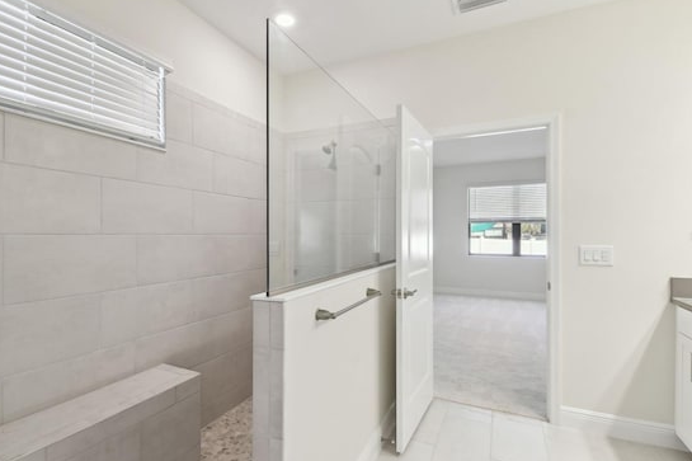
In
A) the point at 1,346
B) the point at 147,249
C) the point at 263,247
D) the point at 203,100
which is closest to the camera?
the point at 1,346

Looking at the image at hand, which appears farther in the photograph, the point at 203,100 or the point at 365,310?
the point at 203,100

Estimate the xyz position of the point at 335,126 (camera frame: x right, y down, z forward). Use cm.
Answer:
(-6, -54, 187)

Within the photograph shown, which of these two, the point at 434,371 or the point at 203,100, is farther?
the point at 434,371

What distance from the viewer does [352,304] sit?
1752mm

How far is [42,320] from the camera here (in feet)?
4.88

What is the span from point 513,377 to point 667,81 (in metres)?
2.37

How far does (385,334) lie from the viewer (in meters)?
2.26

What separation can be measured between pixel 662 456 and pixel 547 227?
4.64ft

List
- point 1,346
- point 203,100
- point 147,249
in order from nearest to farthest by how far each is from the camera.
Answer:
point 1,346 < point 147,249 < point 203,100

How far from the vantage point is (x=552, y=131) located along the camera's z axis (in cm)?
243

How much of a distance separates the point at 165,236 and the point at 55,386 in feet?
2.91

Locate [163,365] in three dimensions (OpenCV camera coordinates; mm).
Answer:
(-1057, 775, 2001)

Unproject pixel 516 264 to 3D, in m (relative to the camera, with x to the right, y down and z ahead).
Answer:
(3.16, 0.65, 6.87)

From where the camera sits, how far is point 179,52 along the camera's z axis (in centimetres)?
221

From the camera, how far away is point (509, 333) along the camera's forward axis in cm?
452

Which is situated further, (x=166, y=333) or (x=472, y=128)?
(x=472, y=128)

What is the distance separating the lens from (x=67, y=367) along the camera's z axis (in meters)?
1.57

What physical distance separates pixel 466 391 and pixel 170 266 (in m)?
2.39

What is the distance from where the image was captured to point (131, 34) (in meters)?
1.91

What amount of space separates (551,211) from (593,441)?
1431 mm

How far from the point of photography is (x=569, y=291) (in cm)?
241

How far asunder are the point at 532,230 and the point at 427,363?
5.31 m
